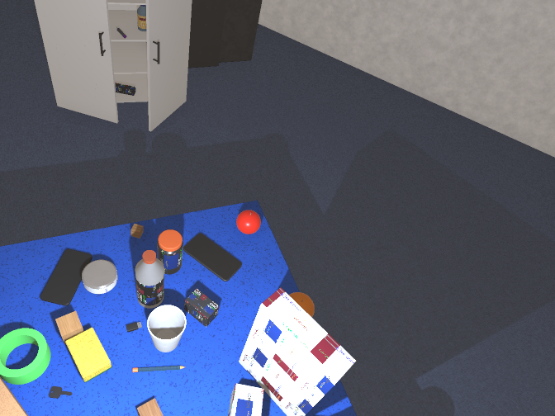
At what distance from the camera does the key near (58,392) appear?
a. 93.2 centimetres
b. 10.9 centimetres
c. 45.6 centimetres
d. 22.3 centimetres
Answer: a. 93.2 centimetres
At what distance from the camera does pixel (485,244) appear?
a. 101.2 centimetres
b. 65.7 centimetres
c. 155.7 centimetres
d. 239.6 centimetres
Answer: d. 239.6 centimetres
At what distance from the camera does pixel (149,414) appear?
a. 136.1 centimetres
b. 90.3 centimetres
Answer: b. 90.3 centimetres
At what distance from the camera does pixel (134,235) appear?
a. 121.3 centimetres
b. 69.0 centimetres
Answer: a. 121.3 centimetres
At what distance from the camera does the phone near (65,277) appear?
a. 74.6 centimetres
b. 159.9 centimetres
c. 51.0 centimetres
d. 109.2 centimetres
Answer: d. 109.2 centimetres
